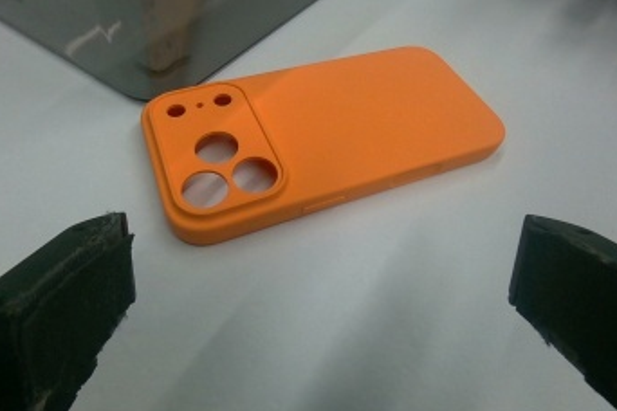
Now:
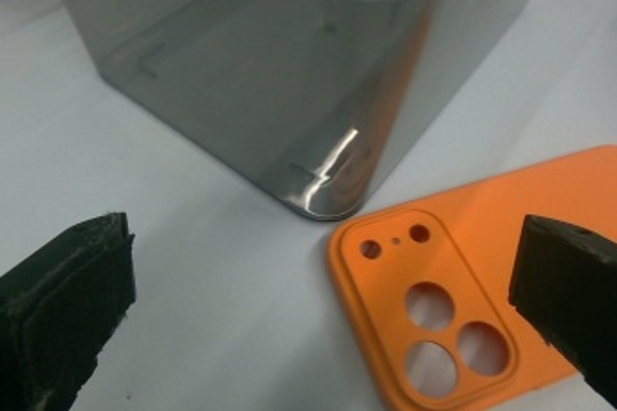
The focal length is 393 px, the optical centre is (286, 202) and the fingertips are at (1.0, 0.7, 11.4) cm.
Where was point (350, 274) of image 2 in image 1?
[153, 128]
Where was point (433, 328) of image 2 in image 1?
[218, 165]
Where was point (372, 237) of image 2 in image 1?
[179, 102]
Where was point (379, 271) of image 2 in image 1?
[179, 125]
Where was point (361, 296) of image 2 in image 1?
[158, 143]
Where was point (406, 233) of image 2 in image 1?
[211, 99]
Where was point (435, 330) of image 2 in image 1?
[217, 164]
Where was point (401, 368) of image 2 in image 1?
[177, 188]
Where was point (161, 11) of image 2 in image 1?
out of view
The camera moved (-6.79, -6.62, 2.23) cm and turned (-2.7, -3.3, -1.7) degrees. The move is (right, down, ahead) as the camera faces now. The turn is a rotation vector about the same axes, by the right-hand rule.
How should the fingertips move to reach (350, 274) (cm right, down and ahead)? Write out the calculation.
Match in image 1: (153, 128)
Lens distortion: small
Corrected for the turn = (153, 128) rotated by (2.7, 3.3, 1.7) degrees = (179, 107)
Shift in x = 179 - 350 = -171 px
Pixels from centre = 179 - 286 = -107 px
Depth = (focal length * move right - pixels from centre * move ahead) / shift = (393 * (-6.79) - (-107) * 2.23) / (-171) = (-2668.47 - (-238.61)) / (-171) = -2429.86 / (-171) = 14.2 cm
Right of the camera = (x - centre x) * depth / focal length = (350 - 286) * 14.2 / 393 = 2.3 cm
Down from the camera = (y - centre y) * depth / focal length = (274 - 202) * 14.2 / 393 = 2.6 cm
From the fingertips = (right, down, depth) - fingertips = (2.3, 2.6, 14.2) - (1.0, 0.7, 11.4) = (1.3, 1.9, 2.8) cm
Between the fingers? no
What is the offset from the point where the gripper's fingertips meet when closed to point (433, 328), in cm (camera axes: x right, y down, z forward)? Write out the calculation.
Match in image 1: (218, 165)
Lens distortion: small
Corrected for the turn = (218, 165) rotated by (2.7, 3.3, 1.7) degrees = (242, 145)
Shift in x = 242 - 433 = -191 px
Pixels from centre = 242 - 286 = -44 px
Depth = (focal length * move right - pixels from centre * move ahead) / shift = (393 * (-6.79) - (-44) * 2.23) / (-191) = (-2668.47 - (-98.12)) / (-191) = -2570.35 / (-191) = 13.5 cm
Right of the camera = (x - centre x) * depth / focal length = (433 - 286) * 13.5 / 393 = 5.0 cm
Down from the camera = (y - centre y) * depth / focal length = (328 - 202) * 13.5 / 393 = 4.3 cm
From the fingertips = (right, down, depth) - fingertips = (5.0, 4.3, 13.5) - (1.0, 0.7, 11.4) = (4.0, 3.6, 2.1) cm
Between the fingers? no
